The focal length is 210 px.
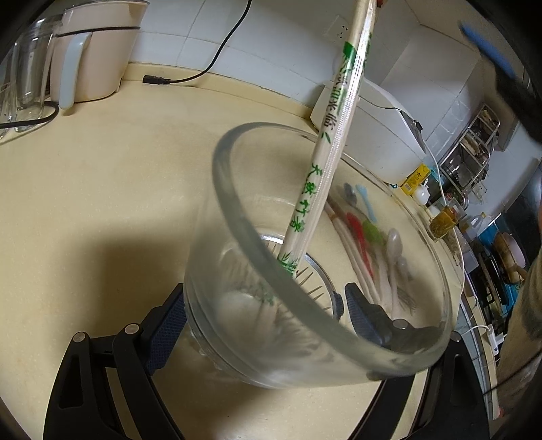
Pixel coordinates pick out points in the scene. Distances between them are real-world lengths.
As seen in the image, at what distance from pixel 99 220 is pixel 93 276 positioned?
46mm

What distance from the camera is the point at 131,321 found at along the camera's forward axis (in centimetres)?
9.4

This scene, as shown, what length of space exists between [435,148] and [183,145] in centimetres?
75.4

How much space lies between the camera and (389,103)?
32.5 centimetres

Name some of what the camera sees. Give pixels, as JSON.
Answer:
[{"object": "white kettle", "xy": [91, 58]}, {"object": "black power cord", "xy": [159, 80]}, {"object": "blue fork", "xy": [367, 203]}, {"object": "clear glass cup", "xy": [237, 210]}]

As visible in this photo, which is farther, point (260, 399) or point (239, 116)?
point (239, 116)

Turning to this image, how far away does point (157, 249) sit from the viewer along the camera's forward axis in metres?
0.131

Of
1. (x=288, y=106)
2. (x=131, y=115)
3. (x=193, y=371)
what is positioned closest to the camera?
(x=193, y=371)

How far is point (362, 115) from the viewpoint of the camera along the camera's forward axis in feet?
1.244

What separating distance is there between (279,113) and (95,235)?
51.1 cm

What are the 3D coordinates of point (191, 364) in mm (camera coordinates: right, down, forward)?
(-42, 77, 94)

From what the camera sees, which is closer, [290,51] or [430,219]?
[290,51]

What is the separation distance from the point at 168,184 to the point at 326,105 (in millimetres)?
479

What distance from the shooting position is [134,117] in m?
0.219

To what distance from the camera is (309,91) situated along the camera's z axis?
1.721 feet

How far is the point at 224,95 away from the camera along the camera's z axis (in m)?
0.417

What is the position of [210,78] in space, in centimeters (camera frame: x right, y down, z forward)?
(-13.1, -35.9, 38.9)

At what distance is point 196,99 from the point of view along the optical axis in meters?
0.339
